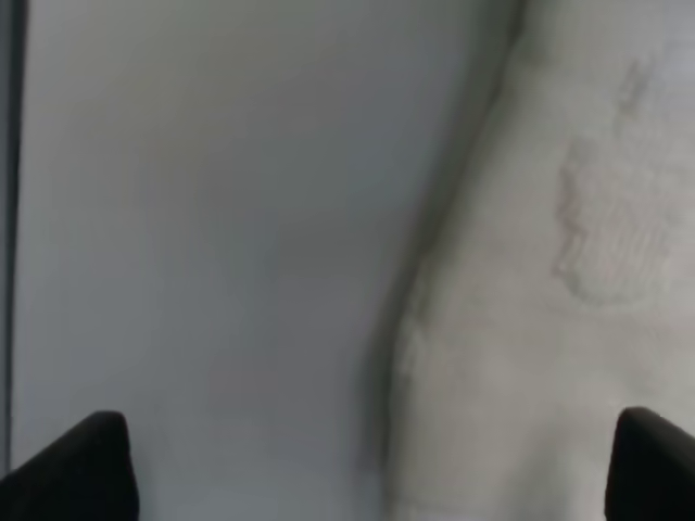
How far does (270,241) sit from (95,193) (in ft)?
0.112

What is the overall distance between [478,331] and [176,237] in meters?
0.060

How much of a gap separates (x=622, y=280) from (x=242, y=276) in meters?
0.072

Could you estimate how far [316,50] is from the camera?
0.118m

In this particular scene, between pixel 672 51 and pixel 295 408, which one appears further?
pixel 295 408

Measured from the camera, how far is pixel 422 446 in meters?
0.129

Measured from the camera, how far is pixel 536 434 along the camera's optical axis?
0.434ft

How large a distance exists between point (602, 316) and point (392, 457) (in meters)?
0.049

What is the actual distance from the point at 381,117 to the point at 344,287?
34 mm

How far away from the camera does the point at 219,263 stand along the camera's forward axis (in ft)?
0.426

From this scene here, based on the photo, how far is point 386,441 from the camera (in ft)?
0.461

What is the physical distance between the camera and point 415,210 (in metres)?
0.126

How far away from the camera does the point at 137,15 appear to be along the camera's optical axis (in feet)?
0.383

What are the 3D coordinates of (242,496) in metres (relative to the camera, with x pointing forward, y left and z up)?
(0.145, 0.023, -0.051)

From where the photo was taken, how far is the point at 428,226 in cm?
12.7

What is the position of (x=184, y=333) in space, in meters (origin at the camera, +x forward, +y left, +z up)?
(0.134, 0.034, -0.014)

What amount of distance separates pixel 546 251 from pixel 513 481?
0.158 feet

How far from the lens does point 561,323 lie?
0.126m

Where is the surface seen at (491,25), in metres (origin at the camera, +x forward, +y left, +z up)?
(0.116, -0.024, 0.041)
